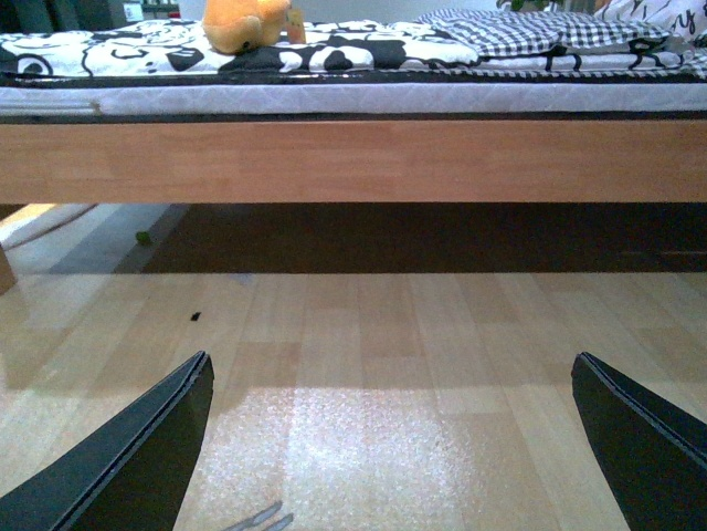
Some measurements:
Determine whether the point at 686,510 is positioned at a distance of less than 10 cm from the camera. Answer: yes
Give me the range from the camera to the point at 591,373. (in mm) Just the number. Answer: 94
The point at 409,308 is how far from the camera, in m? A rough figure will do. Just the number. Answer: 1.05
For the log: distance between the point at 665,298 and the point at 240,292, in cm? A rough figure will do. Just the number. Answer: 106
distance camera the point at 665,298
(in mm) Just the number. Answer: 1078
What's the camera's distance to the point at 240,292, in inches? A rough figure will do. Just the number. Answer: 44
